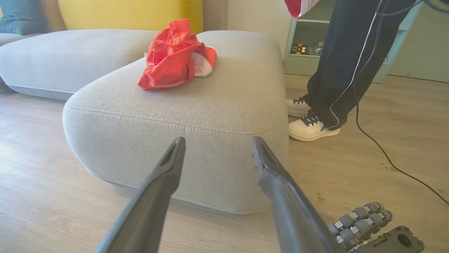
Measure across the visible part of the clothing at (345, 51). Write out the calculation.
Real size: about 22.2 cm
Edge pixels: (324, 40), (379, 68)
Apparent size = sqrt((379 - 324)^2 + (68 - 40)^2) = 62 px
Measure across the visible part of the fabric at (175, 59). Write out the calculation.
Real size: about 15.9 cm
Edge pixels: (143, 89), (198, 40)
Apparent size = sqrt((198 - 143)^2 + (89 - 40)^2) = 74 px
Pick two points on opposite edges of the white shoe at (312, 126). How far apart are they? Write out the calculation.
Real size: about 12.8 cm
Edge pixels: (309, 113), (316, 139)
Apparent size = sqrt((316 - 309)^2 + (139 - 113)^2) = 27 px
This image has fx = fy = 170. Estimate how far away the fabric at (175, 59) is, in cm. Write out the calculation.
Depth = focal length * real size / apparent size = 170 * 15.9 / 74 = 36.5 cm
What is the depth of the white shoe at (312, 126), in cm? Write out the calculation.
Depth = focal length * real size / apparent size = 170 * 12.8 / 27 = 80.6 cm
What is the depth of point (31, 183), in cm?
58.5
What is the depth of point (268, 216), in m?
0.514
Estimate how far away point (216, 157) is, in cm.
32.8
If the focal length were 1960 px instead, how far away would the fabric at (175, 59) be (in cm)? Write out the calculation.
Depth = focal length * real size / apparent size = 1960 * 15.9 / 74 = 421.1 cm
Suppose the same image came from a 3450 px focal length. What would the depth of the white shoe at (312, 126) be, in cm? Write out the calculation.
Depth = focal length * real size / apparent size = 3450 * 12.8 / 27 = 1635.6 cm
